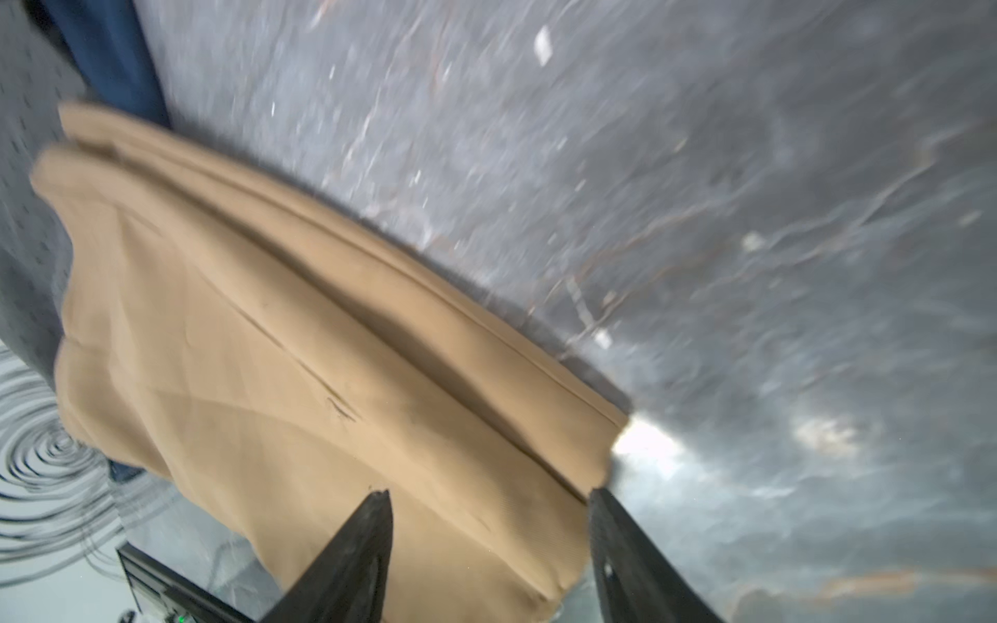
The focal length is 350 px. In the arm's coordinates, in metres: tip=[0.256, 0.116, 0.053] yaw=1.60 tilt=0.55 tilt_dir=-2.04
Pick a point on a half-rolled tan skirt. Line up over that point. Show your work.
Half-rolled tan skirt: at (275, 364)
Spot straight below the gripper: (550, 427)
Error right in the image: about -0.152 m
Error up in the image: about 0.002 m
Image right, in the arm's axes = (cos(yaw), sin(yaw)) = (cos(1.60), sin(1.60)) = (-0.029, 1.000)
Image up, in the arm's axes = (-sin(yaw), cos(yaw)) = (-1.000, -0.029)
Move = error right * image right + error up * image up = -0.152 * (-0.029, 1.000) + 0.002 * (-1.000, -0.029) = (0.002, -0.152) m
Target = tip + move = (0.256, 0.116) + (0.002, -0.152) = (0.258, -0.036) m
Distance to move = sqrt(0.002^2 + (-0.152)^2) = 0.152 m
Lined up before the move (within 0.02 m)? 0.152 >= 0.02, so no
